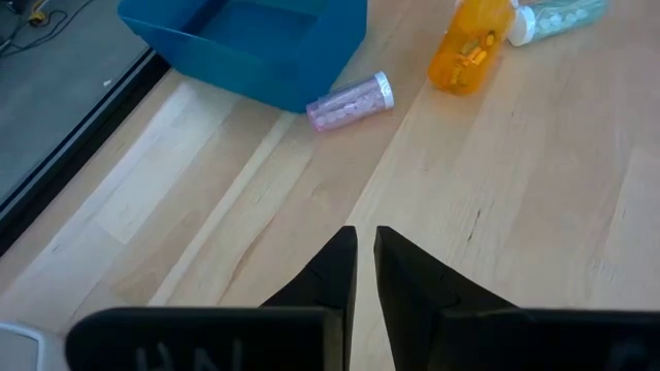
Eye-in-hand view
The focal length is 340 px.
0.014 metres: is the purple vial at pixel (x=352, y=100) wider than that? Answer yes or no.
=> yes
Work out how far the purple vial at pixel (x=352, y=100) is from the camera's viewpoint. Answer in a sentence.
=> Seen from the camera, the purple vial at pixel (x=352, y=100) lies at a depth of 0.244 metres.
How long is the purple vial at pixel (x=352, y=100), measured along its longest visible side? Answer in a sentence.
=> The overall length of the purple vial at pixel (x=352, y=100) works out to 0.062 metres.
